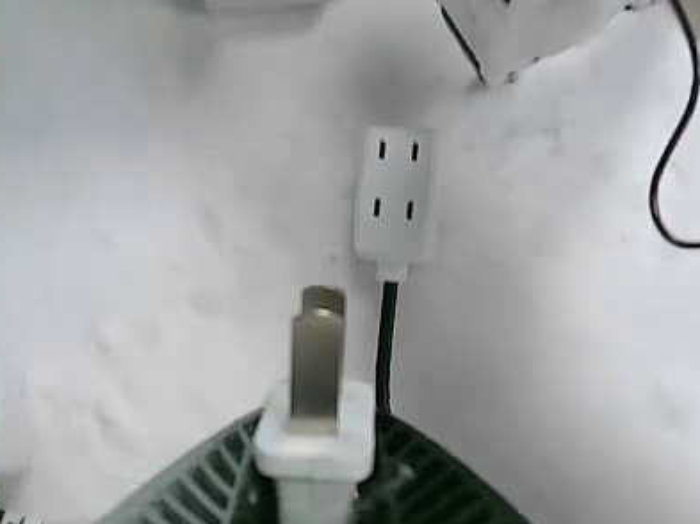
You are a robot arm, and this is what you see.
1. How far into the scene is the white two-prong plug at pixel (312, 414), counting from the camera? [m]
0.113
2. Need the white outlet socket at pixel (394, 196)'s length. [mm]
57
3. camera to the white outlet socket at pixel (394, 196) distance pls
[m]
0.298
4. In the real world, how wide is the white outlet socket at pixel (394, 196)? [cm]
2.8
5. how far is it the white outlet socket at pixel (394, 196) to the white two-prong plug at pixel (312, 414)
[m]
0.193
